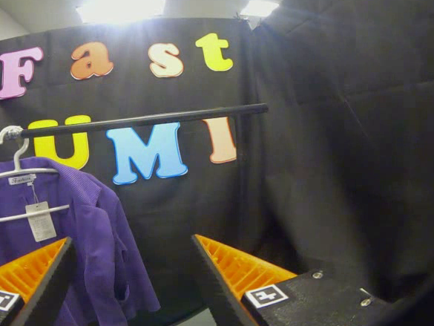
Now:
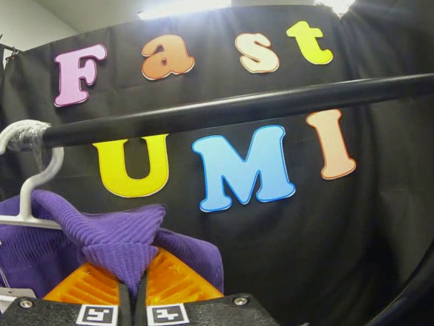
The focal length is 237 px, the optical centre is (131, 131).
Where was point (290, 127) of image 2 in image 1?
[185, 121]
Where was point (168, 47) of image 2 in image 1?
[93, 52]
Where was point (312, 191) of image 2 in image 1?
[203, 171]
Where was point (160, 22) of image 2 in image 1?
[90, 29]
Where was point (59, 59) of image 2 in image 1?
[3, 57]
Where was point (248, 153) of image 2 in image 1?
[149, 140]
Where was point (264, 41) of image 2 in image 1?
[173, 50]
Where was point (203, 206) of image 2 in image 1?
[115, 179]
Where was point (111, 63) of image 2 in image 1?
[46, 64]
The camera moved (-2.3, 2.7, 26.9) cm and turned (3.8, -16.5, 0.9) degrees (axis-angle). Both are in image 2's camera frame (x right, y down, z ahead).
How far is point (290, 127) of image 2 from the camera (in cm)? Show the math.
In image 1: (185, 121)
Lens distortion: too large to triangulate
Depth by eye ~ 77.5 cm
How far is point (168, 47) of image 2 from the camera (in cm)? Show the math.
In image 1: (93, 52)
Lens distortion: too large to triangulate
Depth by eye ~ 104.8 cm
